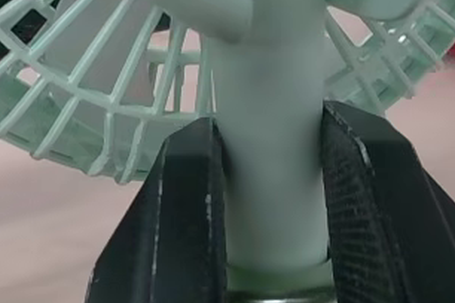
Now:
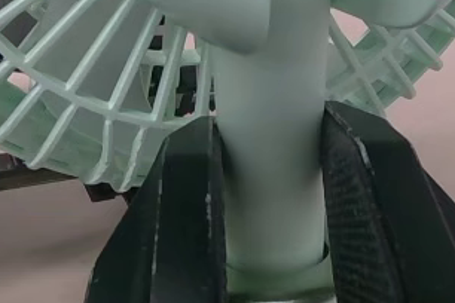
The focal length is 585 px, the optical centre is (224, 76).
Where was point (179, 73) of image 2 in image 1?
moved
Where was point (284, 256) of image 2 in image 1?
moved
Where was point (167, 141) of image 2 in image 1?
on the gripper
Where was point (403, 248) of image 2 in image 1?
on the gripper
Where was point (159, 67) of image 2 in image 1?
moved
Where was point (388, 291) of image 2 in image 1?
on the gripper
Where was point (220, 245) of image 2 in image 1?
on the gripper
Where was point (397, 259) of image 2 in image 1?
on the gripper
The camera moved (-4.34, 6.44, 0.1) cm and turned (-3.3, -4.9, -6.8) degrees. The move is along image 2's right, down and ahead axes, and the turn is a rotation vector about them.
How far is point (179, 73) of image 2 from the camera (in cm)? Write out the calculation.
Same point in image 1: it moved, so can't triangulate
Depth ≈ 10.4 cm
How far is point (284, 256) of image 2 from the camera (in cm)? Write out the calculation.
Same point in image 1: it moved, so can't triangulate
Depth ≈ 9.9 cm
